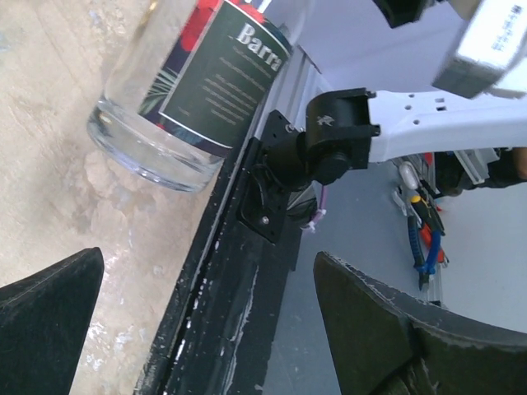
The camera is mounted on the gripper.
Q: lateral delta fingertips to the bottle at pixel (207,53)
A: Left: 0.1 inches
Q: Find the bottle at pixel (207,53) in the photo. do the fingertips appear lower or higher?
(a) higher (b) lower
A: (b) lower
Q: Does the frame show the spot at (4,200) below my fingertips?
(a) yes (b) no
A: (b) no
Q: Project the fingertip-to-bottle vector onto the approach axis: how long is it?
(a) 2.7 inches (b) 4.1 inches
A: (b) 4.1 inches
